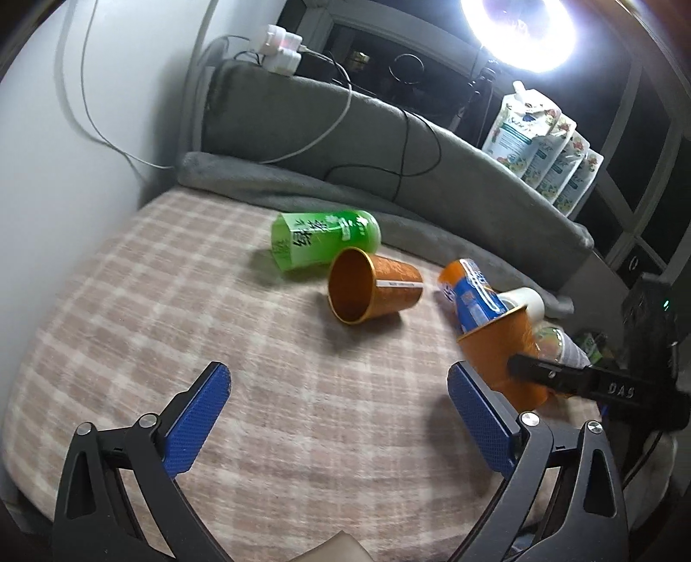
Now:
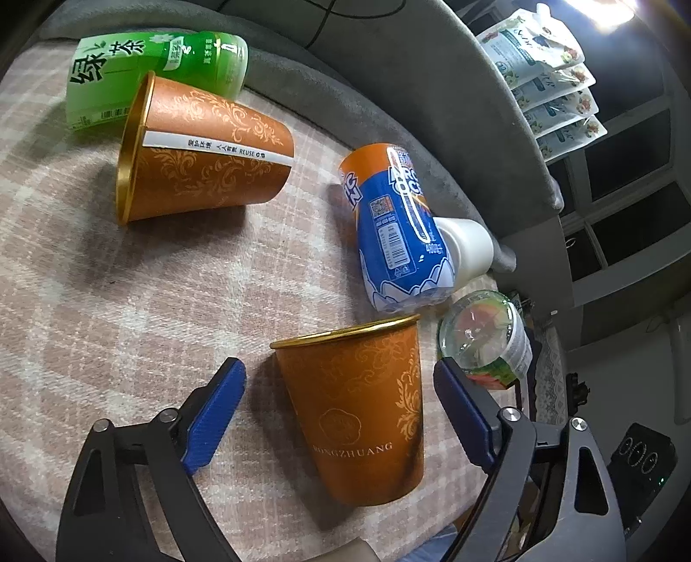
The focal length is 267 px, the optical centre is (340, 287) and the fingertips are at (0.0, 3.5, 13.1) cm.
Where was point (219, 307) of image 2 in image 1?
[402, 361]
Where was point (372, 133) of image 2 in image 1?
[447, 251]
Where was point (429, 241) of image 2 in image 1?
[498, 309]
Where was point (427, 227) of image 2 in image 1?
[495, 301]
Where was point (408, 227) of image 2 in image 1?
[484, 305]
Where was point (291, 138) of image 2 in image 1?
[418, 272]
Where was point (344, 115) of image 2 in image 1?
[429, 244]
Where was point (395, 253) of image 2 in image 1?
[481, 320]
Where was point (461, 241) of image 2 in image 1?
[518, 304]
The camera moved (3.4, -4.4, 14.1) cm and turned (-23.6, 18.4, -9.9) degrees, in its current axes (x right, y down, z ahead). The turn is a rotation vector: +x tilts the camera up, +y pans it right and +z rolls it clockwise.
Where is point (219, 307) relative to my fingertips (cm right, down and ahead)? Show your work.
Match in image 1: (402, 361)
Lens distortion: too large to triangulate
Depth by eye ≈ 12.3 cm
Right of the camera ≈ -6.0 cm
Down from the camera ≈ 1.0 cm
Offset = (right, down, depth) − fingertips = (-6.0, 1.0, 12.3) − (0.0, 3.5, 13.1) = (-6.0, -2.5, -0.8) cm
Between the fingers? no
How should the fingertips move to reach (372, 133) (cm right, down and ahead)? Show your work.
Match in image 1: (447, 251)
Lens distortion: too large to triangulate
Depth by eye ≈ 24.4 cm
Right of the camera ≈ 3.3 cm
Down from the camera ≈ -16.0 cm
Offset = (right, down, depth) − fingertips = (3.3, -16.0, 24.4) − (0.0, 3.5, 13.1) = (3.3, -19.5, 11.3) cm
Between the fingers? no
